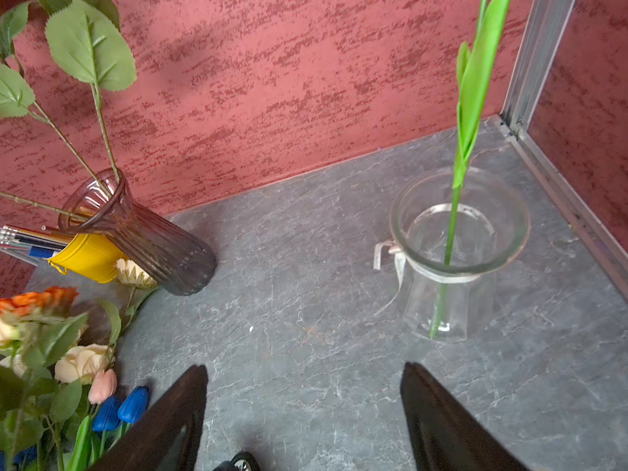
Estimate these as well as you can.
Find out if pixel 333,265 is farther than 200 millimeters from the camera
Yes
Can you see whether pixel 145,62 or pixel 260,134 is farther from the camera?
Seen from the camera, of pixel 145,62 and pixel 260,134 the further one is pixel 260,134.
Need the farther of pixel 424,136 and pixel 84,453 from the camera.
Of the pair pixel 424,136 and pixel 84,453, the one farther out is pixel 424,136.
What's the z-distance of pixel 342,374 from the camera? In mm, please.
Looking through the camera, pixel 342,374 is about 341 millimeters away.
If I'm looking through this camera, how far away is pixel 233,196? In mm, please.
Seen from the camera, pixel 233,196 lies at a depth of 574 millimeters.
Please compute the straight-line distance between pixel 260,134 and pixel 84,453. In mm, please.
Going straight from pixel 260,134 to pixel 84,453 covers 520 millimeters.
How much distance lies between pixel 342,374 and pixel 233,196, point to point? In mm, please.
In the real scene, pixel 342,374 and pixel 233,196 are separated by 400 millimeters, point to point.
